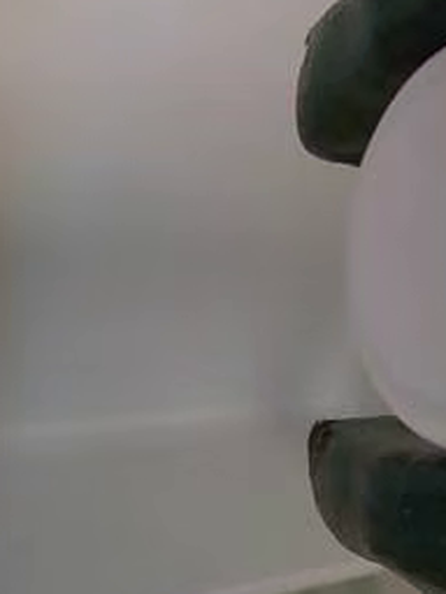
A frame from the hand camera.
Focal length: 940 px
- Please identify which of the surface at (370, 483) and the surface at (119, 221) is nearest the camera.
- The surface at (370, 483).
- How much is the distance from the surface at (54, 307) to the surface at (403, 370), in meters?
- Around 0.268 m.
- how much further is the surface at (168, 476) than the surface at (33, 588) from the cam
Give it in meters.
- Around 0.052 m.
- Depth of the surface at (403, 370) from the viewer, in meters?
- Around 0.069 m.
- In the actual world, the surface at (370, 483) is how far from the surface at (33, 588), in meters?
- Around 0.268 m.
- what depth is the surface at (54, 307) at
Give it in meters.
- Around 0.328 m.
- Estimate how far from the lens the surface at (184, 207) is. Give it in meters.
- Around 0.328 m.
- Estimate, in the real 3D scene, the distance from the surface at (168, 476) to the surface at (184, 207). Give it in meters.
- Around 0.110 m.
